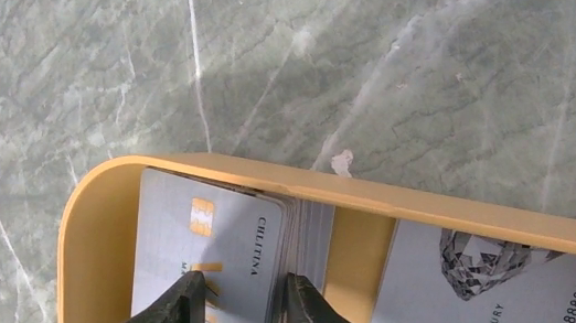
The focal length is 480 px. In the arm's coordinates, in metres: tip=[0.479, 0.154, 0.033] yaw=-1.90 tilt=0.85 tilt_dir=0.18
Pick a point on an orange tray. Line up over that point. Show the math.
Orange tray: at (99, 217)
Going straight down, the gripper lands at: (247, 286)
Offset right in the picture ≈ -0.051 m
Offset up in the picture ≈ 0.019 m
Picture right, in the arm's axes = (cos(yaw), sin(yaw)) = (cos(-1.90), sin(-1.90)) = (-0.323, -0.946)
Picture up, in the arm's axes = (-sin(yaw), cos(yaw)) = (0.946, -0.323)
Move = offset right × picture right + offset up × picture up = -0.051 × (-0.323, -0.946) + 0.019 × (0.946, -0.323) = (0.034, 0.042) m
Goal = tip + move = (0.479, 0.154) + (0.034, 0.042) = (0.513, 0.196) m
Length of the move = √(0.034² + 0.042²) = 0.054 m
Lined up before the move (within 0.02 m)? 0.054 ≥ 0.02, so no
